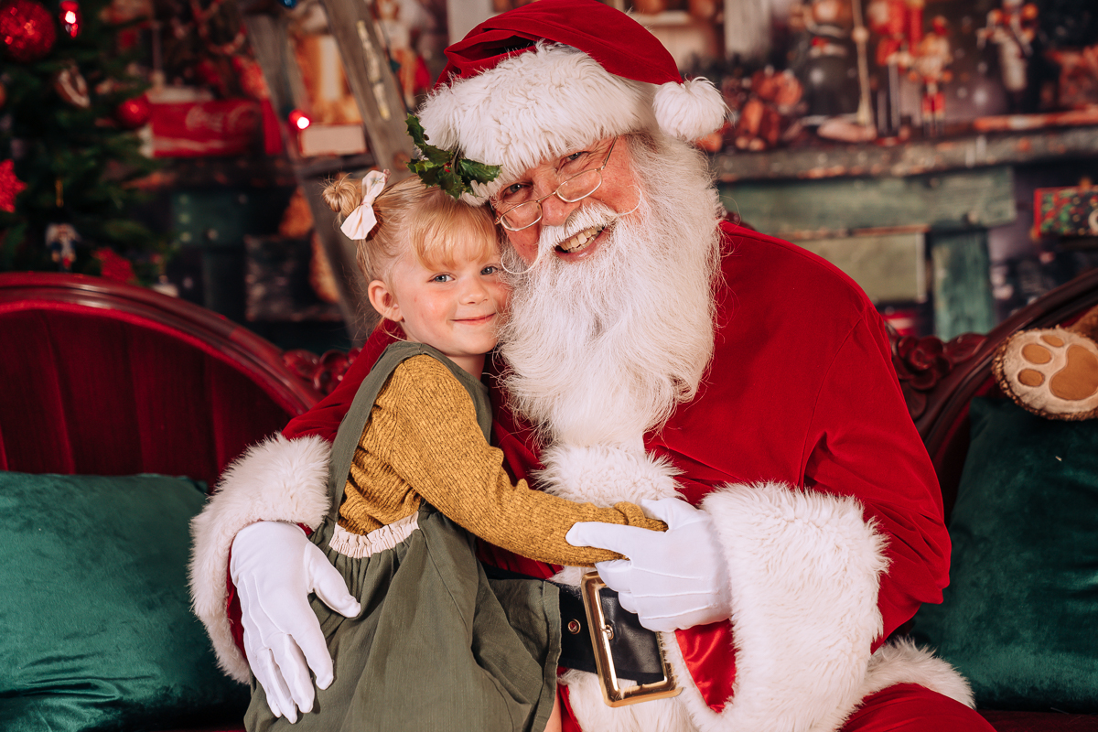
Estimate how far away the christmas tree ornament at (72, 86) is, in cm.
342.0
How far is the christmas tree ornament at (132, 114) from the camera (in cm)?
359.6
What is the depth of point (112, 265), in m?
3.465
